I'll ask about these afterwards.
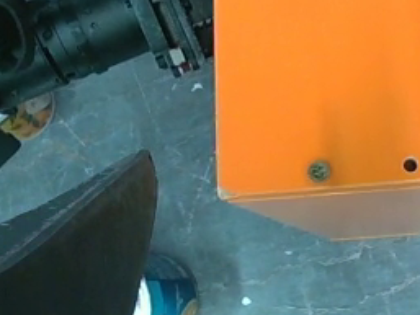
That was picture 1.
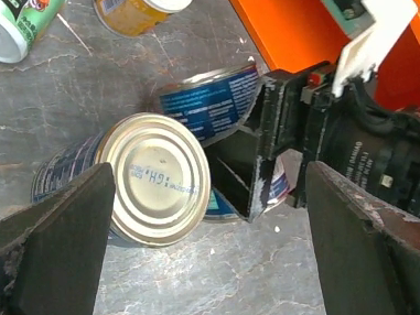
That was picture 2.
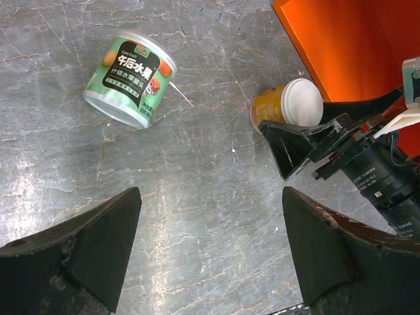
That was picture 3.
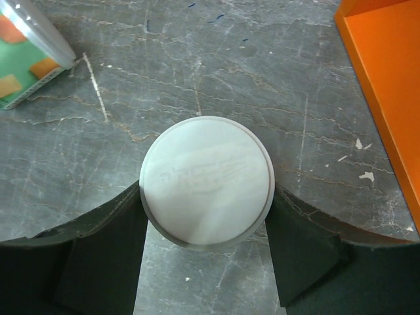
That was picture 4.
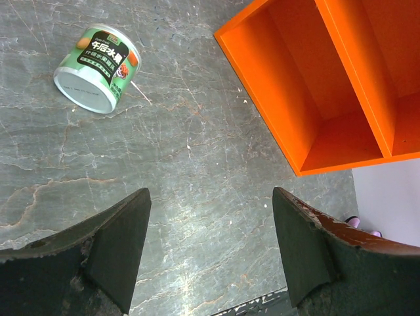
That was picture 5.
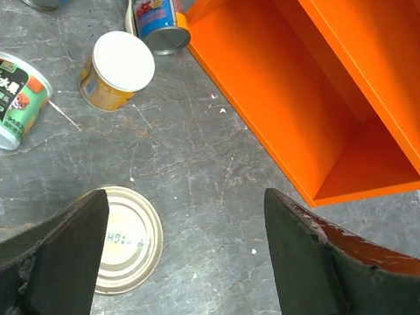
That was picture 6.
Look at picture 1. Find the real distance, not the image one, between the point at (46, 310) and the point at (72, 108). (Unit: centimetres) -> 56.7 cm.
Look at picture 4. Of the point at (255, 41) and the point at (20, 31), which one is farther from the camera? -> The point at (255, 41).
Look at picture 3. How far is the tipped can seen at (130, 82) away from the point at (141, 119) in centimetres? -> 3.4 cm.
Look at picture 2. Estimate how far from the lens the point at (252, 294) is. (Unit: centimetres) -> 45.2 cm.
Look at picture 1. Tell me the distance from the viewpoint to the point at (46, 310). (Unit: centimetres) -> 10.2 cm.
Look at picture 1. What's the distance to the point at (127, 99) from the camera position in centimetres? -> 63.9 cm.
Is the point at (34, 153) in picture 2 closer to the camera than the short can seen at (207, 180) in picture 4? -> Nope.
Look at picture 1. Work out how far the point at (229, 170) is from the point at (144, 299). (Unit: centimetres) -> 27.2 cm.
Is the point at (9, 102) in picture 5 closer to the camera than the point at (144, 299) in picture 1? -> Yep.
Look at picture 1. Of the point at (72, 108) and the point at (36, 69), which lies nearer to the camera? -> The point at (36, 69).
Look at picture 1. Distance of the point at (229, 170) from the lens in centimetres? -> 23.2 cm.
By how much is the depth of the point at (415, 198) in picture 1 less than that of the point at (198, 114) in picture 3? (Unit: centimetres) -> 7.8 cm.
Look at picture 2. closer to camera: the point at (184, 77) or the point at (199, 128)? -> The point at (199, 128).
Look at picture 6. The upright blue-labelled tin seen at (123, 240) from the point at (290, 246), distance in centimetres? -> 18.5 cm.
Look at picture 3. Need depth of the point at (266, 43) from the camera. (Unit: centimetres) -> 37.8 cm.
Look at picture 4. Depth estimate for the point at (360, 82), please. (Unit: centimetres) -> 20.3 cm.
